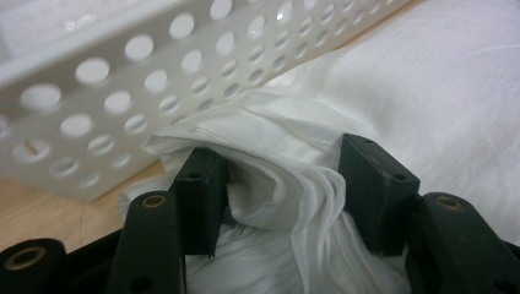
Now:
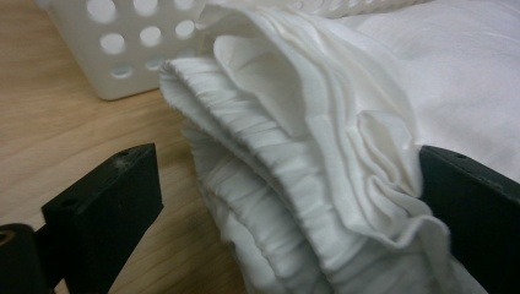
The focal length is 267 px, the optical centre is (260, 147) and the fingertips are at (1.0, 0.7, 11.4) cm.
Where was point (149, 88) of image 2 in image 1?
[125, 178]
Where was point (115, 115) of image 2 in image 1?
[100, 215]
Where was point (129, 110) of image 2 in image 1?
[112, 207]
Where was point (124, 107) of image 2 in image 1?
[107, 204]
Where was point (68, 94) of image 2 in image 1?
[51, 204]
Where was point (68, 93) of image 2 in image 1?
[51, 203]
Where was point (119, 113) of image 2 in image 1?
[103, 212]
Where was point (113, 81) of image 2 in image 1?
[84, 189]
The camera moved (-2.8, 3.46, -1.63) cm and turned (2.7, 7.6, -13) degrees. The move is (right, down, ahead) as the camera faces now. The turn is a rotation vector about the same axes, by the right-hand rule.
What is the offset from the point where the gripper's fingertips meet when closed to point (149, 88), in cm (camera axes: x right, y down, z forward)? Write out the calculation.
Same point in image 1: (125, 178)
Lens distortion: small
With the camera's turn undone = (125, 178) rotated by (-2.7, -7.6, 13) degrees = (71, 156)
Parallax in x = 71 − 149 = -78 px
Pixels from centre = 71 − 260 = -189 px
Depth = (focal length × move right − pixels from centre × move ahead) ÷ parallax = (267 × (-2.8) − (-189) × (-1.63)) ÷ (-78) = (-747.6 − 308.07) ÷ (-78) = -1055.67 ÷ (-78) = 13.5 cm
Right of the camera = (x − centre x) × depth ÷ focal length = (149 − 260) × 13.5 ÷ 267 = -5.6 cm
Down from the camera = (y − centre y) × depth ÷ focal length = (88 − 147) × 13.5 ÷ 267 = -3.0 cm
Offset = (right, down, depth) − fingertips = (-5.6, -3.0, 13.5) − (1.0, 0.7, 11.4) = (-6.6, -3.7, 2.1) cm
Between the fingers? no
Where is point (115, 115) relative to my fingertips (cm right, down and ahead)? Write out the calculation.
Same point in image 1: (100, 215)
Lens distortion: small
With the camera's turn undone = (100, 215) rotated by (-2.7, -7.6, 13) degrees = (31, 190)
Parallax in x = 31 − 115 = -84 px
Pixels from centre = 31 − 260 = -229 px
Depth = (focal length × move right − pixels from centre × move ahead) ÷ parallax = (267 × (-2.8) − (-229) × (-1.63)) ÷ (-84) = (-747.6 − 373.27) ÷ (-84) = -1120.87 ÷ (-84) = 13.3 cm
Right of the camera = (x − centre x) × depth ÷ focal length = (115 − 260) × 13.3 ÷ 267 = -7.2 cm
Down from the camera = (y − centre y) × depth ÷ focal length = (115 − 147) × 13.3 ÷ 267 = -1.6 cm
Offset = (right, down, depth) − fingertips = (-7.2, -1.6, 13.3) − (1.0, 0.7, 11.4) = (-8.2, -2.3, 1.9) cm
Between the fingers? no
